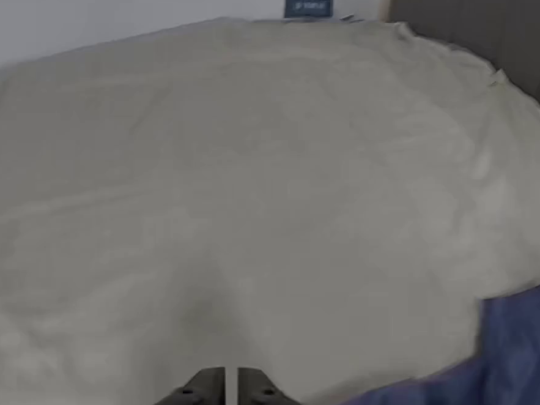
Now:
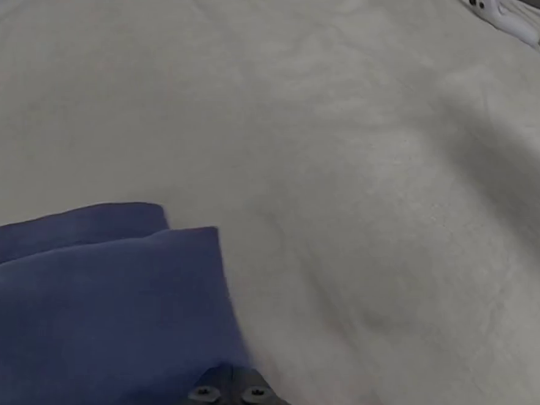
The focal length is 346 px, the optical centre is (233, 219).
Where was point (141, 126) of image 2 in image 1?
[377, 307]
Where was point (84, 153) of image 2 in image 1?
[344, 328]
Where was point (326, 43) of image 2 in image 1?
[474, 223]
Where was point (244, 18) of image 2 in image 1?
[414, 185]
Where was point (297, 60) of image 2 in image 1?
[460, 245]
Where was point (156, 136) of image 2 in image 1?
[390, 318]
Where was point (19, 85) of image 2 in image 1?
[245, 229]
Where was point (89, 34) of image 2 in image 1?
[288, 175]
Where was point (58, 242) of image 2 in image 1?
out of view
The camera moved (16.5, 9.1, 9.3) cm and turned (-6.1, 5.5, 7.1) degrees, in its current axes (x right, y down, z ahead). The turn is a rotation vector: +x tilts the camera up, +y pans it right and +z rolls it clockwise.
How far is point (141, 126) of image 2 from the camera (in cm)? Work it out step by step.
Same point in image 1: (377, 307)
Lens distortion: too large to triangulate
Estimated depth ≈ 21.0 cm
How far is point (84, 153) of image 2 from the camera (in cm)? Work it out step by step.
Same point in image 1: (344, 328)
Lens distortion: too large to triangulate
Estimated depth ≈ 19.5 cm
